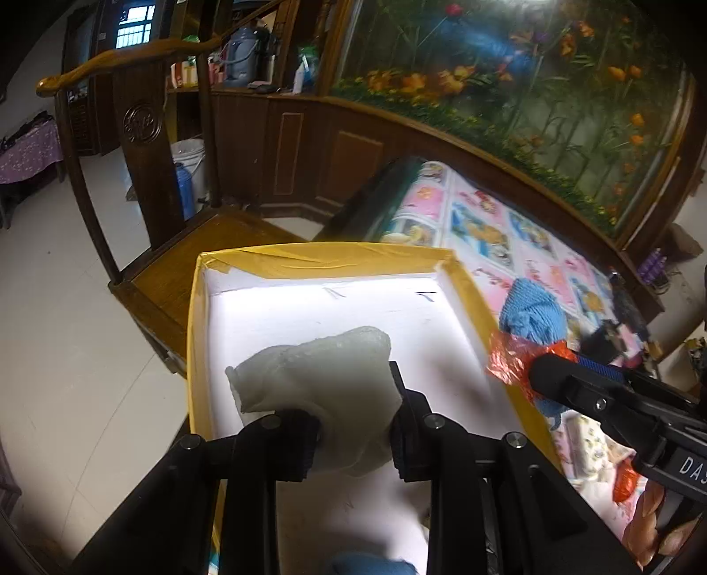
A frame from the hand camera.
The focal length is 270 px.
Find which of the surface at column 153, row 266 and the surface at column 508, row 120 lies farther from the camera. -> The surface at column 508, row 120, I'd say.
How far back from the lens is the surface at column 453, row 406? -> It's about 19.9cm away.
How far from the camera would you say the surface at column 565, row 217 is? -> It's roughly 101.0cm from the lens.
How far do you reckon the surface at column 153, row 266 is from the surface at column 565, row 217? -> Roughly 165.9cm.
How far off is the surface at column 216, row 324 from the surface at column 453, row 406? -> I'd say 19.7cm.
